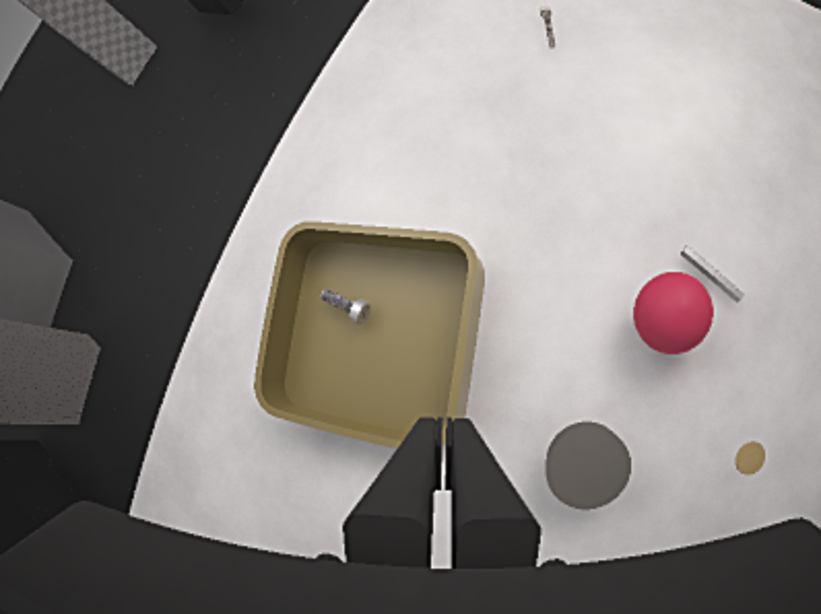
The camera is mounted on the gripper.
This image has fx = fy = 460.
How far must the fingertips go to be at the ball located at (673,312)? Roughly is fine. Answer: 13 cm
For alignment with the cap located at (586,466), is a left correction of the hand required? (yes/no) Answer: no
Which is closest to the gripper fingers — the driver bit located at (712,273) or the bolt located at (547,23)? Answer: the driver bit
